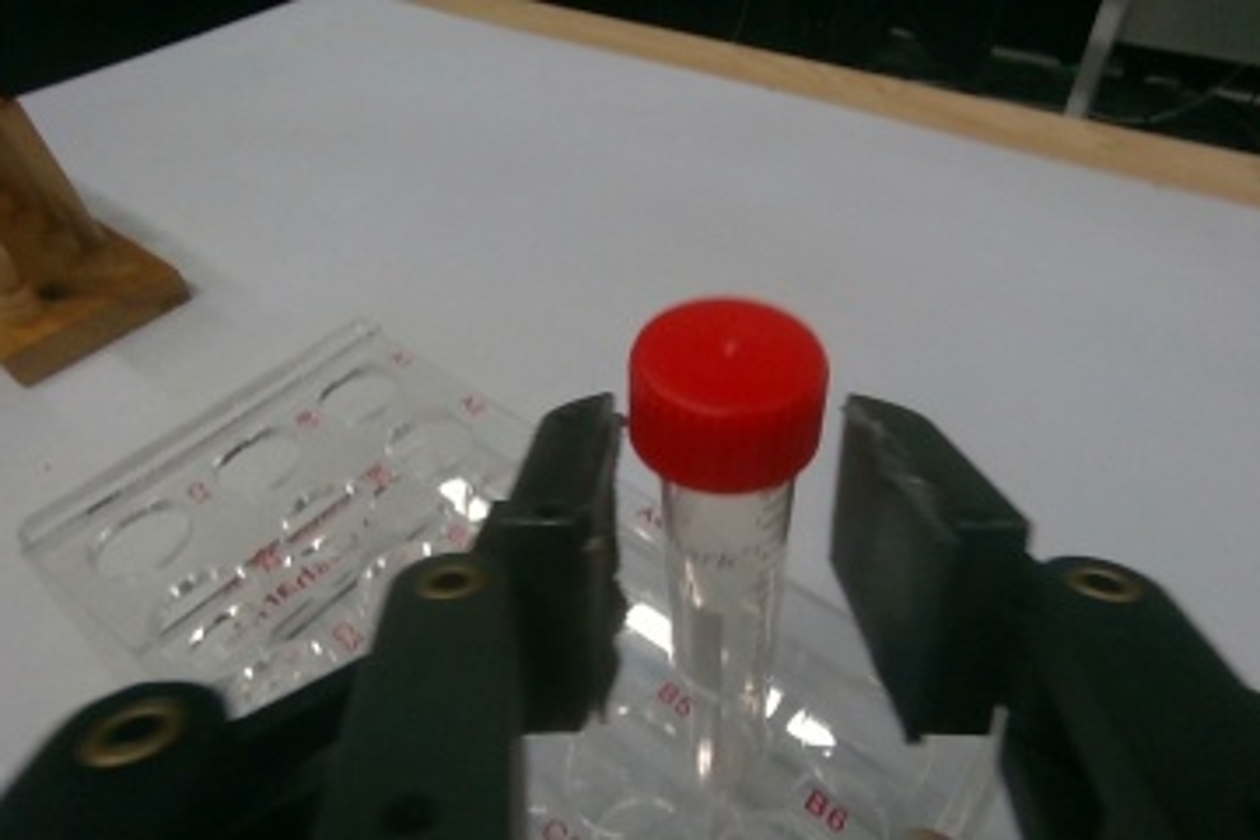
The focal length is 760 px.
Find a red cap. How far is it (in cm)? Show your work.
Pixel: (729, 369)
Opposite edges: (631, 395), (824, 395)
Span in the image = 824 - 631 = 193 px
Actual span ≈ 1.9 cm
Depth = focal length * actual span / span in the image = 760 * 1.9 / 193 = 7.5 cm
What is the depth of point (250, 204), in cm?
36.4
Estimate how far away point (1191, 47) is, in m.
1.367
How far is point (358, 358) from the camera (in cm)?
16.9
